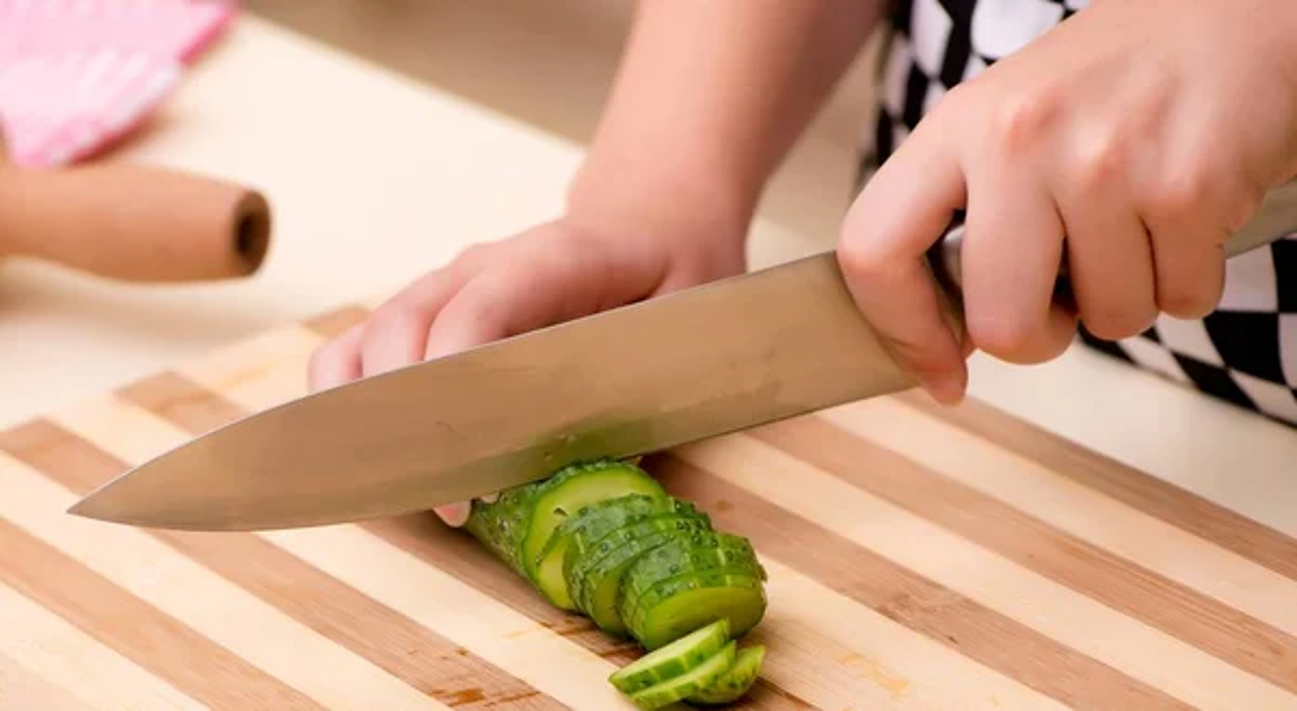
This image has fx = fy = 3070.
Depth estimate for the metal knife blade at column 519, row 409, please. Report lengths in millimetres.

742 millimeters

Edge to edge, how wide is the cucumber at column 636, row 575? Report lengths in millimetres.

36 millimeters

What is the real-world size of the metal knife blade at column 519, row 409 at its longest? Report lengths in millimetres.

195 millimeters

